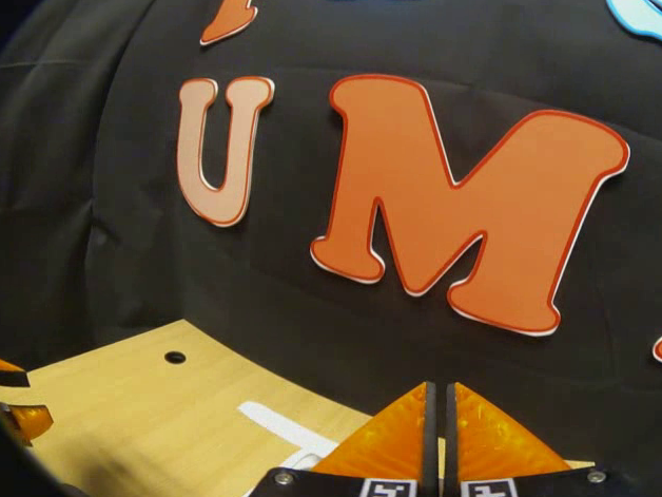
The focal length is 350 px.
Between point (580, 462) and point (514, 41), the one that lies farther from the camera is point (580, 462).
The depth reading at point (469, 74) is 29.0 centimetres.
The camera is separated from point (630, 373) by 27.6 centimetres.
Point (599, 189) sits 25.0 centimetres from the camera.
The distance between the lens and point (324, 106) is 39.9 centimetres.
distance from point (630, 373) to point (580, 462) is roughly 27.6 centimetres
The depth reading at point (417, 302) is 41.9 centimetres.
